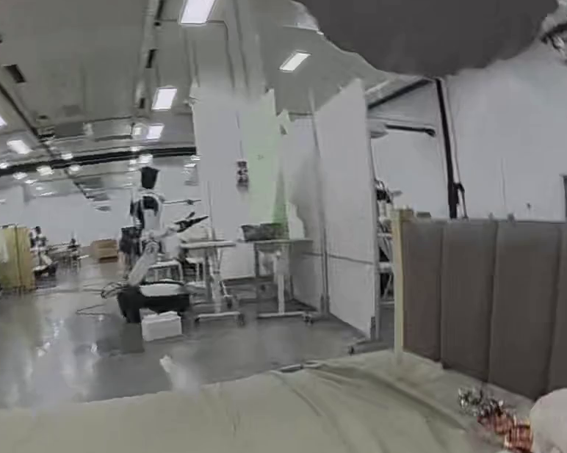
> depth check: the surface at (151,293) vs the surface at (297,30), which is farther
The surface at (297,30).
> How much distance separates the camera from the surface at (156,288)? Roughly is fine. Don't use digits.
Three hundred eighty-two centimetres.
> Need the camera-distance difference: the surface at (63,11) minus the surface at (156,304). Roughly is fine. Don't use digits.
One hundred ninety-seven centimetres.
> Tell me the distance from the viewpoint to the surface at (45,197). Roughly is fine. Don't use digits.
Six hundred fifty centimetres.
